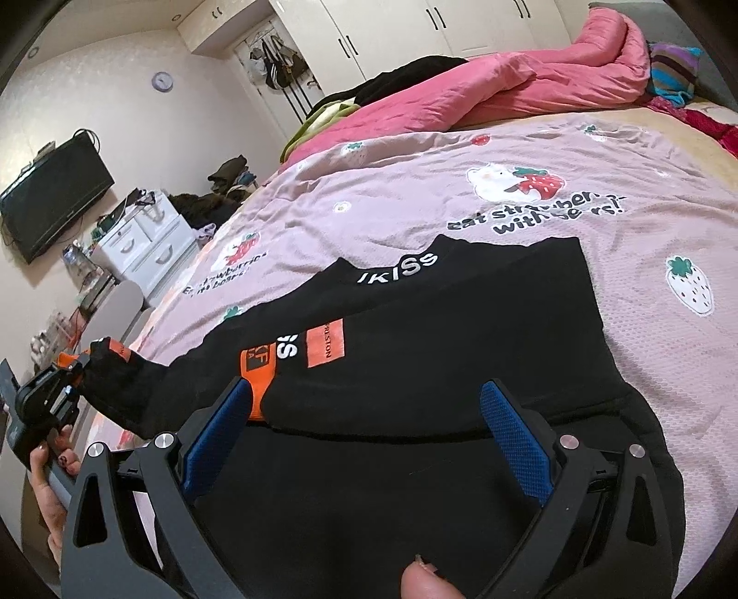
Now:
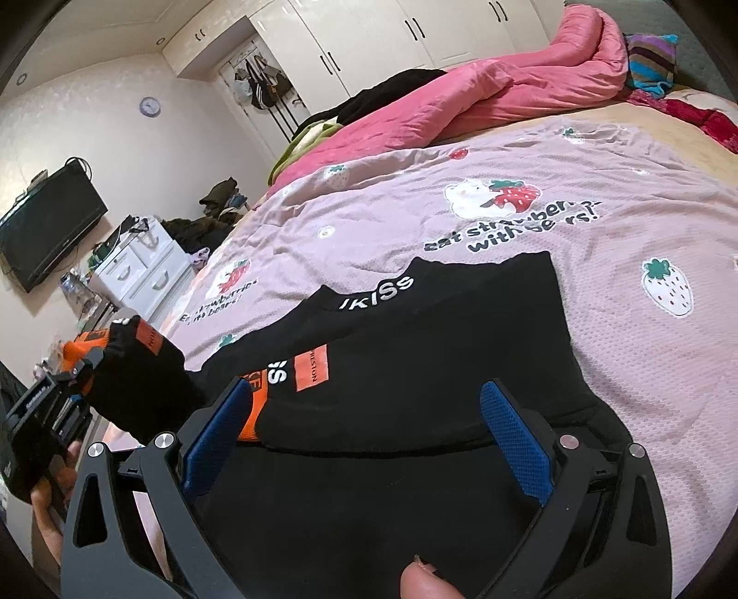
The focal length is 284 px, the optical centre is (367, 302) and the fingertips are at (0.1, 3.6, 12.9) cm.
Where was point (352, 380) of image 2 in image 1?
[368, 358]
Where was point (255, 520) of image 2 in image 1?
[257, 508]
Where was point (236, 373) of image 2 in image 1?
[241, 348]
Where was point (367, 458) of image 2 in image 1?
[385, 443]
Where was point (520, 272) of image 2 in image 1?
[551, 255]
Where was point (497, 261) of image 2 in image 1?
[525, 244]
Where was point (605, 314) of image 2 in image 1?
[632, 305]
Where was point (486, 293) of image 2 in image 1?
[513, 274]
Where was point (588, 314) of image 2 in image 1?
[617, 303]
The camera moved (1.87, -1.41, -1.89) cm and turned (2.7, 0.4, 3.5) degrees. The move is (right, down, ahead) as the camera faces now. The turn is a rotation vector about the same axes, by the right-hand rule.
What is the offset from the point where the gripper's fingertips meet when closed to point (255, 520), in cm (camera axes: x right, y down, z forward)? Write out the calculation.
Match in image 1: (257, 508)
Lens distortion: too large to triangulate
Estimated depth: about 17.0 cm
Right of the camera: about -9.3 cm
Down from the camera: about 18.2 cm
Offset = (right, down, depth) - fingertips = (-9.3, 18.2, 17.0) - (0.1, 3.6, 12.9) = (-9.4, 14.6, 4.1) cm
Between the fingers? no
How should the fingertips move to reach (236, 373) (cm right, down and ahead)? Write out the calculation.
Match in image 1: (241, 348)
Lens distortion: too large to triangulate
Estimated depth: about 32.7 cm
Right of the camera: about -16.7 cm
Down from the camera: about 9.1 cm
Offset = (right, down, depth) - fingertips = (-16.7, 9.1, 32.7) - (0.1, 3.6, 12.9) = (-16.8, 5.5, 19.8) cm
Between the fingers? no
